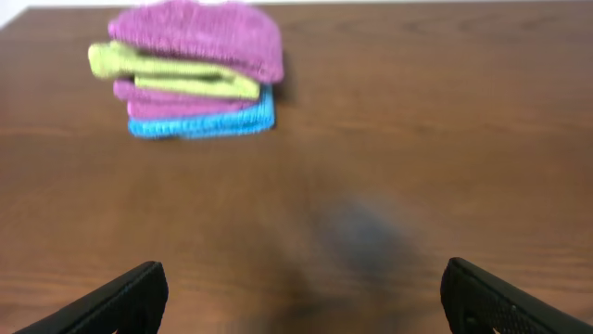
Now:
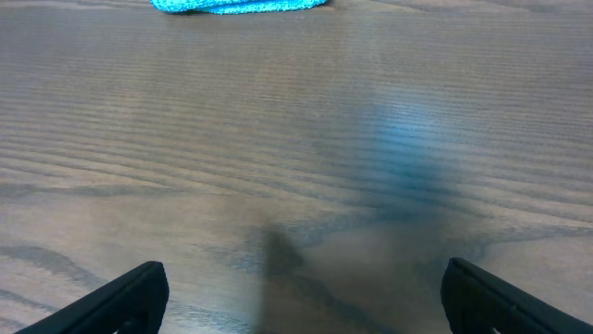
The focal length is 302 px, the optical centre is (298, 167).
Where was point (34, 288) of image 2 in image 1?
out of view
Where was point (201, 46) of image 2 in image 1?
[171, 167]
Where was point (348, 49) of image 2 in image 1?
[289, 166]
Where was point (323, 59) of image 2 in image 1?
[270, 175]
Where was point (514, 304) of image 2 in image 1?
on the gripper
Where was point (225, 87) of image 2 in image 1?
[192, 202]
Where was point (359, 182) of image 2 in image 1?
[301, 275]
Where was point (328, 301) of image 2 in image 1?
out of view
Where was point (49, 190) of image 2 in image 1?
[32, 307]
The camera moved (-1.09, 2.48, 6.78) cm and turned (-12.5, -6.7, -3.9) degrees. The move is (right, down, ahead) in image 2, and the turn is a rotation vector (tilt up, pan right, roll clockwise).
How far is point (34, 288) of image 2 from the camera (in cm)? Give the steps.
Match in image 1: out of view, so can't triangulate
Depth by eye ≈ 18.0 cm
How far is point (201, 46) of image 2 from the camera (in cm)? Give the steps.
Match in image 1: (171, 167)
Lens distortion: small
Without the rotation = (171, 167) rotated by (12.5, 6.7, 3.9) degrees = (211, 94)
Shift in y = 94 - 46 = 48 px
Pixels from centre = 94 - 167 = -73 px
Depth = (focal length * move down - pixels from centre * move ahead) / shift = (302 * 2.48 - (-73) * 6.78) / 48 = (748.96 - (-494.94)) / 48 = 1243.9 / 48 = 25.9 cm
